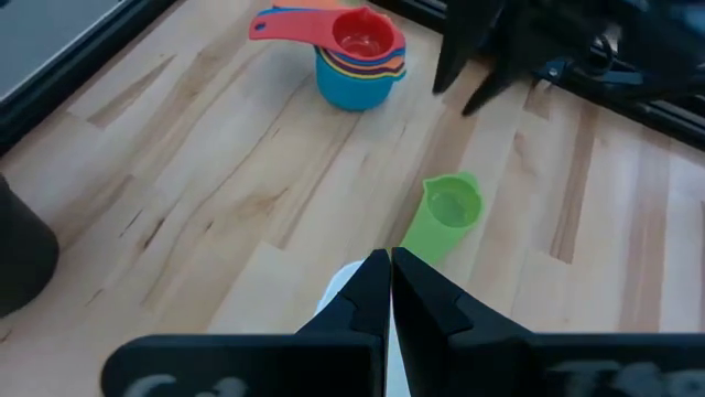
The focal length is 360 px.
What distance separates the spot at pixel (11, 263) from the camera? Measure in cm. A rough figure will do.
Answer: 22 centimetres
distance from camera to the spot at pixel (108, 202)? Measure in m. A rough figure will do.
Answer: 0.29 metres
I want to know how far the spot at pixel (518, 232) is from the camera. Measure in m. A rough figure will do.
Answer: 0.35 metres
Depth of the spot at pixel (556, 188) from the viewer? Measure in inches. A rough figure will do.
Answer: 15 inches
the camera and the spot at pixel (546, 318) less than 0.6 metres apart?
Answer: yep
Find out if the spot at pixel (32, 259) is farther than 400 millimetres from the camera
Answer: nope
